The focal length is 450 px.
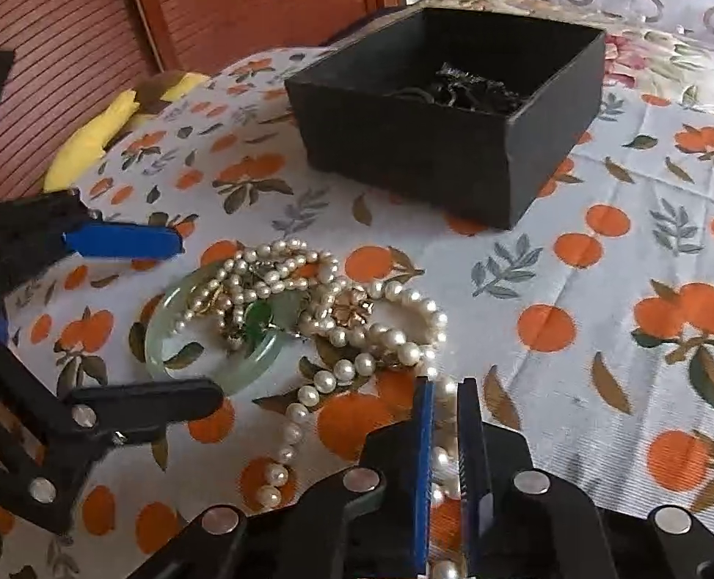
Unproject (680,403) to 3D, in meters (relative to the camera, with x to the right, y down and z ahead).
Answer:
(0.105, 0.040, 0.118)

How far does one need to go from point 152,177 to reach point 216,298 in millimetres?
174

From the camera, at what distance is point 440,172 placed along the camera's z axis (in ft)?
0.614

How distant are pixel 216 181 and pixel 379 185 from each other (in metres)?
0.115

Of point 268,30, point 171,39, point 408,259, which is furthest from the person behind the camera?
point 268,30

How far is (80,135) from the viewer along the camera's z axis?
514 millimetres

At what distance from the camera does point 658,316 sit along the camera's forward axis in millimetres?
141

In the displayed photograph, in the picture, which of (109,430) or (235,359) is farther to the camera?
(235,359)

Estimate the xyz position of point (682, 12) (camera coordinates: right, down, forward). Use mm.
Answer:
(1301, -1192, 1260)

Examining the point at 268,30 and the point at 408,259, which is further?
the point at 268,30

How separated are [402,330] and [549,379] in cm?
5.6

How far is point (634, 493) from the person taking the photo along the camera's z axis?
0.350ft

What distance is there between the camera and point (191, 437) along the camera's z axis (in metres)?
0.160

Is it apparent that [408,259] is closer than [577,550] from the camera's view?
No

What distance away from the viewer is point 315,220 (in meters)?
0.223

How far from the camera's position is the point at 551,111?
170 mm

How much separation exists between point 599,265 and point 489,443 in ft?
0.361

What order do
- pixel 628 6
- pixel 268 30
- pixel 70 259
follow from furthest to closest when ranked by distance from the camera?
pixel 628 6, pixel 268 30, pixel 70 259

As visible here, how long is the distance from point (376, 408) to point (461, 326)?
44 mm

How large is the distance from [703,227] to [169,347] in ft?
0.822

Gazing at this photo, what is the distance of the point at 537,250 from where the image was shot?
0.177m

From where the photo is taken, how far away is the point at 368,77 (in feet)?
0.831

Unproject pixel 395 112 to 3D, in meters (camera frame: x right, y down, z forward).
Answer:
(0.014, -0.074, 0.179)
